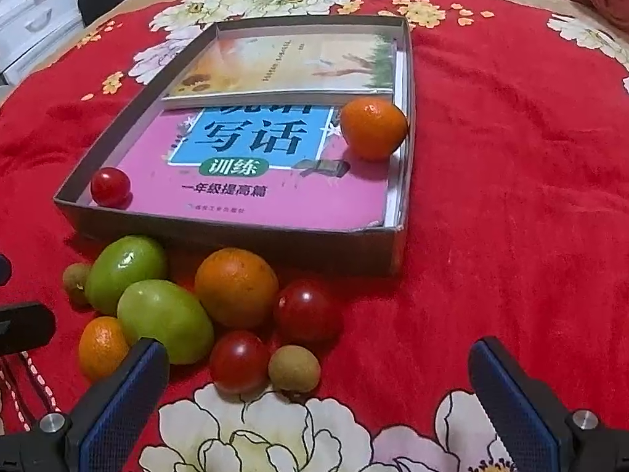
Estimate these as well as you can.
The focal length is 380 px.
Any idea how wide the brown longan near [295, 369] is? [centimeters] 2.4 cm.
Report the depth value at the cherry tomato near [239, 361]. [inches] 6.4 in.
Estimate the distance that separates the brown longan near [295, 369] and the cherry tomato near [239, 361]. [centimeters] 2.6 cm.
